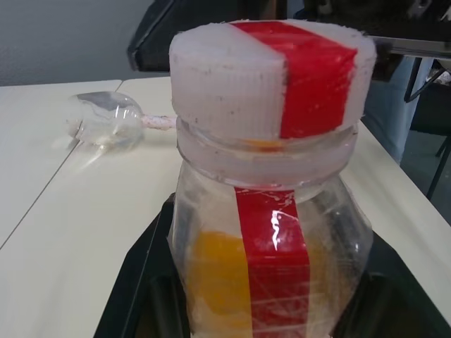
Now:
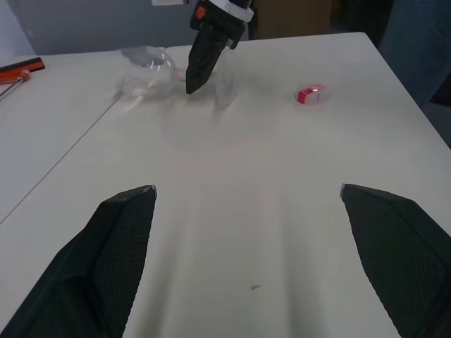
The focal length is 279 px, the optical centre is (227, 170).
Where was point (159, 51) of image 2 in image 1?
[122, 96]
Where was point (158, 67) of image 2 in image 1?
[124, 113]
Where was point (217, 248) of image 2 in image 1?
hidden
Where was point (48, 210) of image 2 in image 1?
[11, 294]
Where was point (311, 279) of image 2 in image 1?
out of view
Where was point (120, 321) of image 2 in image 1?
on the gripper
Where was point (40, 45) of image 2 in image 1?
out of view
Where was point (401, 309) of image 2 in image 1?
on the gripper
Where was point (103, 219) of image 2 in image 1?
on the gripper
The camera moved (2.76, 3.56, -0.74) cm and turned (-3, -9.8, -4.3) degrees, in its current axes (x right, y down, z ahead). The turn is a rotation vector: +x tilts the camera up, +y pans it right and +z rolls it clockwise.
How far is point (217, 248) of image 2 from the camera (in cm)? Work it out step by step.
In image 1: hidden, so can't triangulate
Depth by eye ~ 19.9 cm
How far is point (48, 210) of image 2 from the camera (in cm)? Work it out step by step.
In image 1: (11, 294)
Lens distortion: too large to triangulate
Depth by eye ~ 24.8 cm
